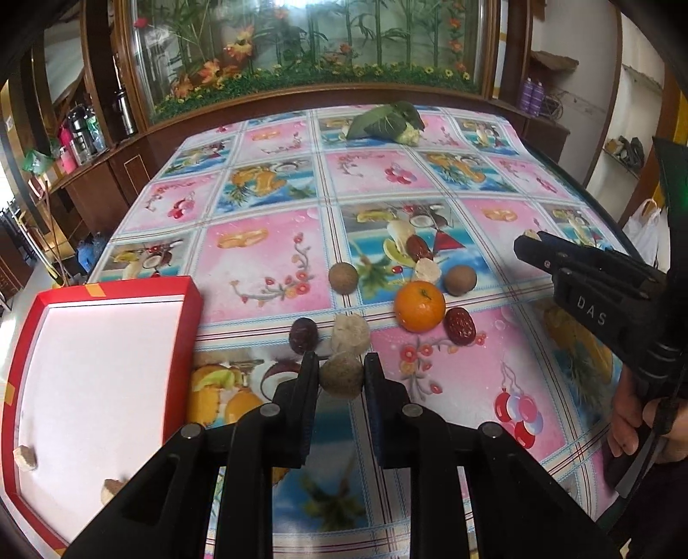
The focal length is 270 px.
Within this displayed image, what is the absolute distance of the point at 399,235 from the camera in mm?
239

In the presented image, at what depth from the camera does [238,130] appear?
17.10 inches

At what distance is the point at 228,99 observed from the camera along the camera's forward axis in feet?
2.957

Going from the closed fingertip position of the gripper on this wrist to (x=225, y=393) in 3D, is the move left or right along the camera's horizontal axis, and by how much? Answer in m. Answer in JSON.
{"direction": "left", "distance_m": 0.075}

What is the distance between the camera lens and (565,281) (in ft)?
0.322

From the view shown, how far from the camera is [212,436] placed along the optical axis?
0.066 metres

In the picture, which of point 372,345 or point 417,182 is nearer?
point 372,345

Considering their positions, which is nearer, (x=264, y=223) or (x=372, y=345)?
(x=372, y=345)

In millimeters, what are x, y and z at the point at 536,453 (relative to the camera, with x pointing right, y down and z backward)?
(128, 106, -112)

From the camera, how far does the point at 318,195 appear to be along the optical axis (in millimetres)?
284

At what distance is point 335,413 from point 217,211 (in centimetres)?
25.6

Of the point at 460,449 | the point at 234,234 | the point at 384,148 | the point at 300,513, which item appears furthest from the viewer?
the point at 384,148

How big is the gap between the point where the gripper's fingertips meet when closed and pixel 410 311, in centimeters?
5.7

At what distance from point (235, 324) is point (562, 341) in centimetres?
26.5

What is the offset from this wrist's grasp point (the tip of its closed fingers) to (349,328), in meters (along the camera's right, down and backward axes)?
(0.005, -0.012, -0.032)

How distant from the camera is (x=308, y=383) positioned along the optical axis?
92 mm

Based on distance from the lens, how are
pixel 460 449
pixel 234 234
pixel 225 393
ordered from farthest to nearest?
pixel 234 234 → pixel 225 393 → pixel 460 449

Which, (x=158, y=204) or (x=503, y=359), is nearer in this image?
(x=503, y=359)

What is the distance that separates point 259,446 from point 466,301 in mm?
180

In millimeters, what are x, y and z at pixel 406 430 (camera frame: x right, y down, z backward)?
(20, 42, -71)

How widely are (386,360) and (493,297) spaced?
0.107m

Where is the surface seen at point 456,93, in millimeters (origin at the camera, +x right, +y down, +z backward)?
(573, -987, -959)

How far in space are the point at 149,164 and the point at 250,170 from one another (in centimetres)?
118.7

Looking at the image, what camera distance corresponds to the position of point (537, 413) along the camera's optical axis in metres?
0.130

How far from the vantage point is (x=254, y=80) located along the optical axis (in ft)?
2.910

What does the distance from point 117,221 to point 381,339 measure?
63.51 inches

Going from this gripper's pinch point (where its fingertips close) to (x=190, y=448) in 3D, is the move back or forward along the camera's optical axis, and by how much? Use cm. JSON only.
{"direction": "back", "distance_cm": 7.6}
